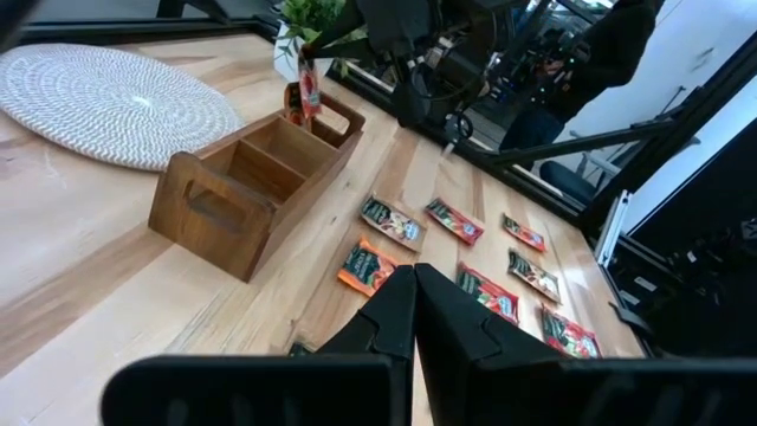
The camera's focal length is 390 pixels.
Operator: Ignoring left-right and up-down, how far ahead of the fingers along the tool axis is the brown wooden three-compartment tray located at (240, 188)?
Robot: 131 mm
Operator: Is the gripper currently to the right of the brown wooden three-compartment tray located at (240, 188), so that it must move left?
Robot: yes
